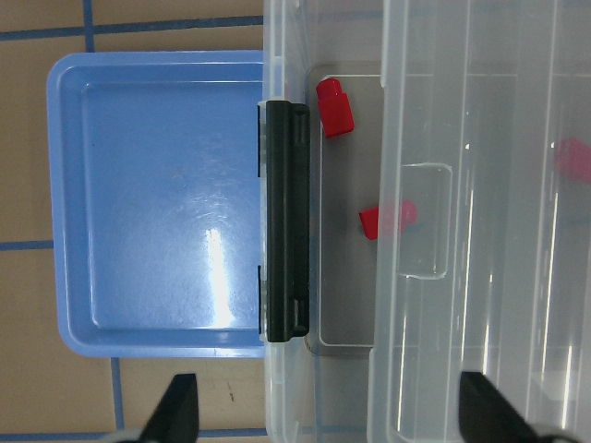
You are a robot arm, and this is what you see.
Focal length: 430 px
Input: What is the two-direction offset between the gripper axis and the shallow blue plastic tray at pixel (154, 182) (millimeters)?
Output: 176 millimeters to the left, 69 millimeters up
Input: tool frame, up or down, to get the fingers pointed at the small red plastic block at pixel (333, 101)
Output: up
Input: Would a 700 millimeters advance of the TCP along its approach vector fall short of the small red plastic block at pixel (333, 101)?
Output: nope
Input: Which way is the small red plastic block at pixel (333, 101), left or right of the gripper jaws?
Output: right
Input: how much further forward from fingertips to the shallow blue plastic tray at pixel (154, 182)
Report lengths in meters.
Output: around 0.335 meters
